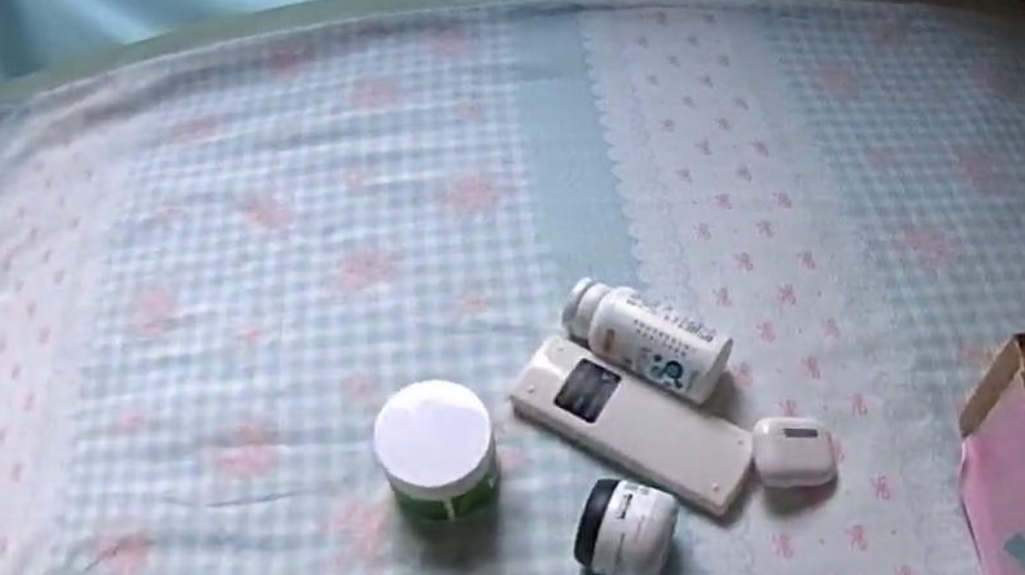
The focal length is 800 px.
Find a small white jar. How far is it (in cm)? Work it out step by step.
Pixel: (626, 527)
Endpoints: (578, 520), (673, 545)
Apparent span = sqrt((673 - 578)**2 + (545 - 520)**2) = 98 px
True span ~ 5.4 cm
Depth = focal length * true span / apparent span = 800 * 5.4 / 98 = 44.1 cm
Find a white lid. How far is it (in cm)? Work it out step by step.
Pixel: (438, 456)
Endpoints: (373, 439), (491, 439)
Apparent span = 491 - 373 = 118 px
True span ~ 6.9 cm
Depth = focal length * true span / apparent span = 800 * 6.9 / 118 = 46.8 cm
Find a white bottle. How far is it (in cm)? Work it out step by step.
Pixel: (649, 339)
Endpoints: (567, 302), (722, 376)
Apparent span = sqrt((722 - 567)**2 + (376 - 302)**2) = 172 px
True span ~ 11.2 cm
Depth = focal length * true span / apparent span = 800 * 11.2 / 172 = 52.1 cm
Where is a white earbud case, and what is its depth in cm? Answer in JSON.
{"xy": [794, 452], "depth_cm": 47.5}
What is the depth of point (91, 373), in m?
0.526
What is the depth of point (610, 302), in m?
0.508
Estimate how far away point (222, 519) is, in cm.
47.4
